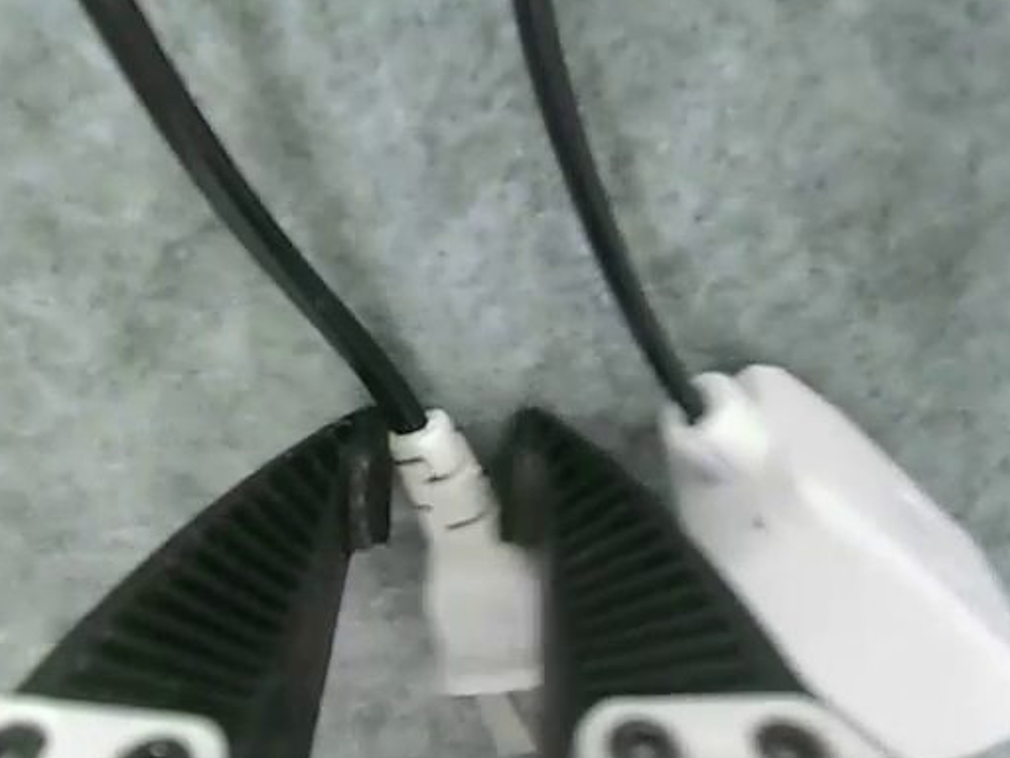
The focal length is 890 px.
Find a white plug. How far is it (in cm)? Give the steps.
Position in the image: (482, 606)
Edges: (442, 413), (502, 691)
Apparent size = √((502 - 442)² + (691 - 413)²) = 284 px
Actual size ≈ 3.8 cm
Distance = focal length · actual size / apparent size = 890 · 3.8 / 284 = 11.9 cm
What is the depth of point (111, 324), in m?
0.107
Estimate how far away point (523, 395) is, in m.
0.117
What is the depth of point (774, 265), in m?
0.112
